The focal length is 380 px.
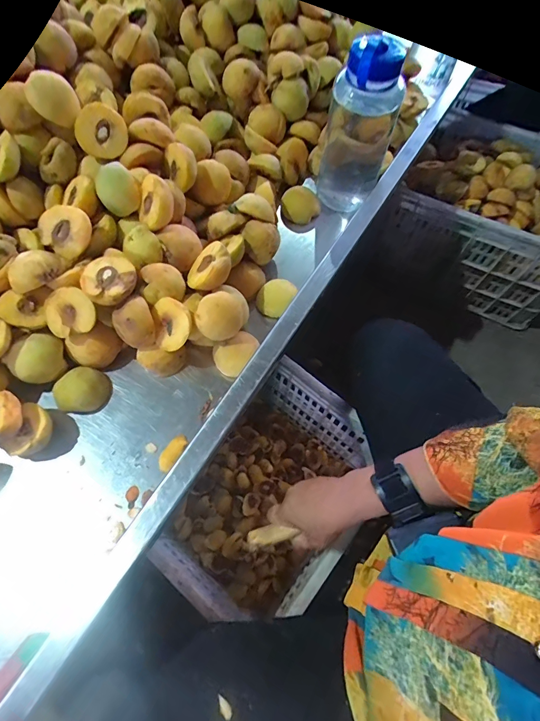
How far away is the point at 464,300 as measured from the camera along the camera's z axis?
99.7 centimetres

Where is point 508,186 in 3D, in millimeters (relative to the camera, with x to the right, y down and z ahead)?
(534, -390, 843)

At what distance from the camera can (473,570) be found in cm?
26.6

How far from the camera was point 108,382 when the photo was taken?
46.2 cm

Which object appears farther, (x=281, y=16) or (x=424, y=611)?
(x=281, y=16)

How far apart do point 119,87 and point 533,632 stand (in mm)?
820

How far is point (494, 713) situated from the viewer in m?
0.202

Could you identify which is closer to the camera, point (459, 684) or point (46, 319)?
point (459, 684)

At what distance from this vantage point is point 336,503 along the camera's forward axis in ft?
1.304

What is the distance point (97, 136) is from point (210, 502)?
1.907ft

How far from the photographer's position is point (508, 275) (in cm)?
87.6

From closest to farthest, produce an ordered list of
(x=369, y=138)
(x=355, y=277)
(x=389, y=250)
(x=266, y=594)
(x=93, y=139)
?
1. (x=93, y=139)
2. (x=369, y=138)
3. (x=266, y=594)
4. (x=389, y=250)
5. (x=355, y=277)

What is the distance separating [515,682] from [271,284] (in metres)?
0.444

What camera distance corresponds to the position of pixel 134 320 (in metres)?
0.425

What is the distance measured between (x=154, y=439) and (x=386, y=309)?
2.930ft

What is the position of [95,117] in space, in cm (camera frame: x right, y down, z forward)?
(-22.1, -30.7, 47.5)

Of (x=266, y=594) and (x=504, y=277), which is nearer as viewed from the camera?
(x=266, y=594)

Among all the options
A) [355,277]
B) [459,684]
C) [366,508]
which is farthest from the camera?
[355,277]

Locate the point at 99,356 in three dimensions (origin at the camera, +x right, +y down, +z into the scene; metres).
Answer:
(-0.205, -0.005, 0.454)

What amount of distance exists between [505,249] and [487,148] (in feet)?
0.982

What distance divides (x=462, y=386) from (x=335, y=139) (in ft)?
1.327

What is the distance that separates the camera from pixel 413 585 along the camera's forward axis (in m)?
0.302

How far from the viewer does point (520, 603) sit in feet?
0.723
